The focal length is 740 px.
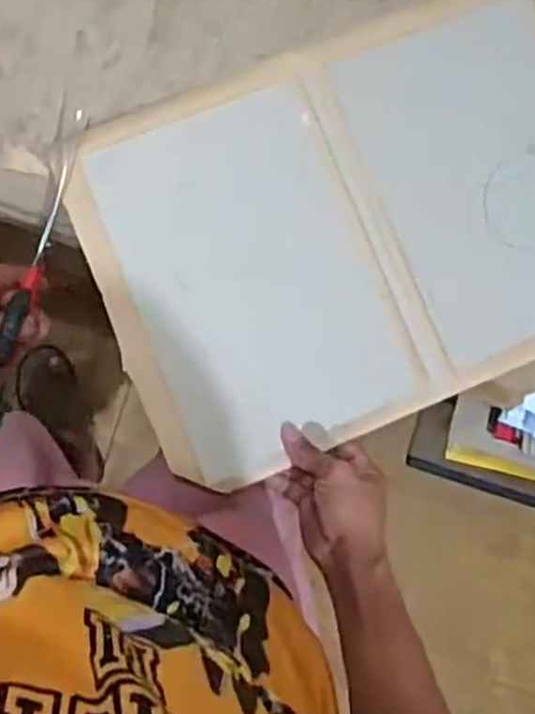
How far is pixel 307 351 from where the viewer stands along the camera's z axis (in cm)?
79.9

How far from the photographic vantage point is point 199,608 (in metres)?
0.521

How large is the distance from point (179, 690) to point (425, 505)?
1.305 meters

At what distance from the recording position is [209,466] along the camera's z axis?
0.651 m

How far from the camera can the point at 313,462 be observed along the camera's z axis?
2.127 ft

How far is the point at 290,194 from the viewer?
0.775 metres

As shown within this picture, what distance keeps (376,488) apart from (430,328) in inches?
6.00

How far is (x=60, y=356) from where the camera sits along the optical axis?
1.404 meters

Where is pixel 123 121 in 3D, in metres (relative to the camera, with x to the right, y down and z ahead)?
(-0.128, -0.211, 0.632)

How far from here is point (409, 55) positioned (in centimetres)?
68.1

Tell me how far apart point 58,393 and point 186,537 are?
2.873 ft

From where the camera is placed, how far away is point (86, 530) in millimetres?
531

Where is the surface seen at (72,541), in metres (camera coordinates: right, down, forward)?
(-0.130, 0.115, 0.509)

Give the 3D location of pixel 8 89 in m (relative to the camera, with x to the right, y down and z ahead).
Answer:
(-0.235, -0.241, 0.618)

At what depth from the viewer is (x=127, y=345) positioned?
64.1 cm
